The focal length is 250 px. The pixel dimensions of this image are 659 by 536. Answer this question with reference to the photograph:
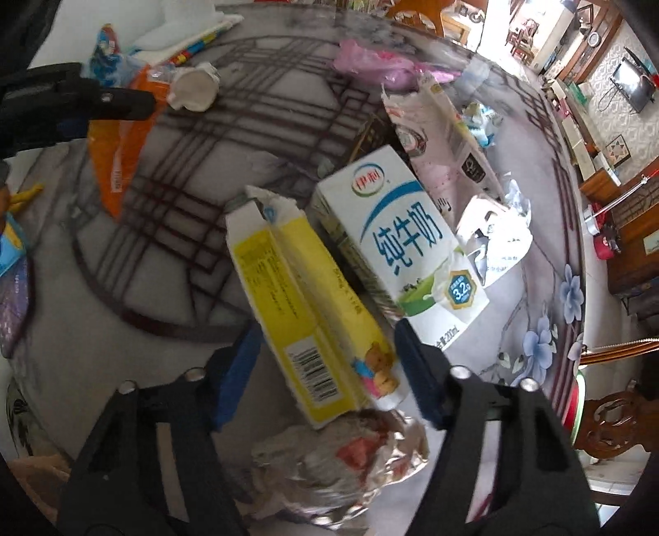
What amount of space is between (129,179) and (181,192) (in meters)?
0.053

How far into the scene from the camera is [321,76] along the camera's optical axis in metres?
0.238

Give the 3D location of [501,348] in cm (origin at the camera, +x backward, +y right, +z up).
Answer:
(-15.6, 13.6, -7.0)

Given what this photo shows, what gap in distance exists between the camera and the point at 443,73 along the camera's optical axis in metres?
0.205

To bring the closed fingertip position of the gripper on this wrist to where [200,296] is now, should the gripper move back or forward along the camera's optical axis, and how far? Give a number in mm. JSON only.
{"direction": "forward", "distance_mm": 26}

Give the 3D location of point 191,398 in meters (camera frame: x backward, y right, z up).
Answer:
(-0.060, -0.041, -0.042)

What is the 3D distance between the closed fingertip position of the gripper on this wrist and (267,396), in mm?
63

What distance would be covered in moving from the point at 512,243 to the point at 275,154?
195 mm

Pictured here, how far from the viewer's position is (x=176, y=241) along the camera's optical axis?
165 millimetres

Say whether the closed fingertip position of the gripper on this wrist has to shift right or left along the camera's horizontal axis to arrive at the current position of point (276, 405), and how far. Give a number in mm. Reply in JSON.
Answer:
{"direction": "left", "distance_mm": 33}

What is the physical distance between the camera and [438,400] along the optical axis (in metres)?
0.065

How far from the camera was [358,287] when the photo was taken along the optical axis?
0.159 meters

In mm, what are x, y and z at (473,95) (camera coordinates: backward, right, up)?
(-261, 207, 231)

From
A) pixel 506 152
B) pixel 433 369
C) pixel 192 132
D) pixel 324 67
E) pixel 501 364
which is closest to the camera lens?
pixel 433 369

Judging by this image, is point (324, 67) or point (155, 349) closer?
point (155, 349)

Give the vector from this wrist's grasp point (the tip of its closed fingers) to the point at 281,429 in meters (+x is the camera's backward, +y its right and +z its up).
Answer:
(-0.002, -0.030, -0.071)

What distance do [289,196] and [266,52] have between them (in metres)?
0.257

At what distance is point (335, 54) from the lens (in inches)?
10.29

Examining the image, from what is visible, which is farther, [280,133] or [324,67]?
[324,67]

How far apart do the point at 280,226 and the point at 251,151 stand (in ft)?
0.356

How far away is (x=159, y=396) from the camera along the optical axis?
0.061 metres

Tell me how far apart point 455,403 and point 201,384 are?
0.263ft

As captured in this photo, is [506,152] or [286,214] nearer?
[286,214]

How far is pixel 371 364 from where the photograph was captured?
10.4cm

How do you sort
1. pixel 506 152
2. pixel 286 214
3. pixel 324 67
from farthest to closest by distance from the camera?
pixel 324 67 > pixel 506 152 > pixel 286 214

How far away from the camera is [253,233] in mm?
124

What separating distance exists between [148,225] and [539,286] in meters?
0.348
